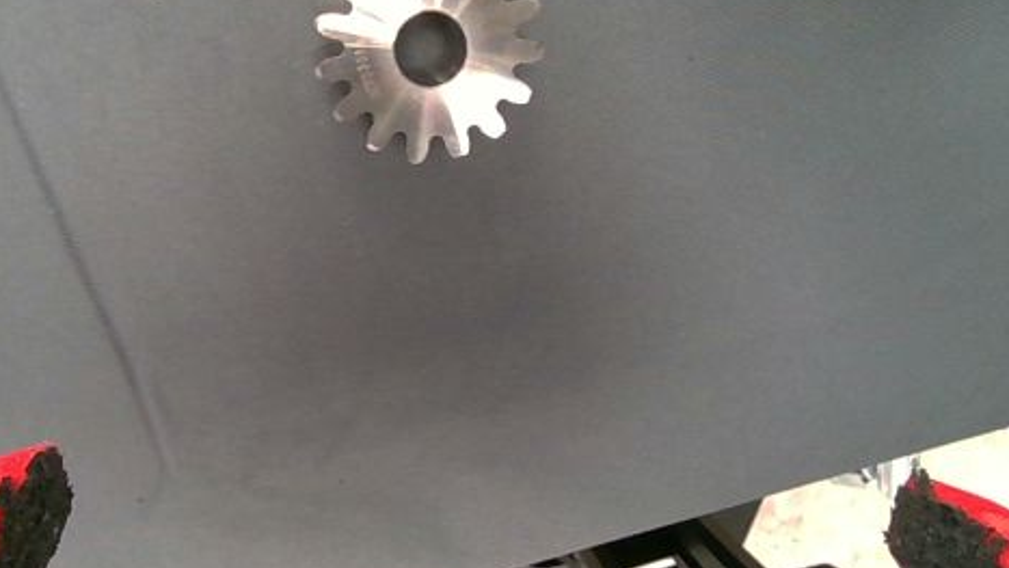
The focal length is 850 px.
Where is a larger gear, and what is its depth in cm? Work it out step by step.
Position in the image: (431, 48)
Endpoints: (345, 48), (526, 40)
Size in the image = √((526 - 345)² + (48 - 40)²) = 181 px
Actual size ≈ 4.1 cm
Depth = focal length × actual size / size in the image = 850 × 4.1 / 181 = 19.3 cm
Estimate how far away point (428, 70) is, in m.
0.193
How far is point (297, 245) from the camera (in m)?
0.236
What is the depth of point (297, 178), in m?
0.229
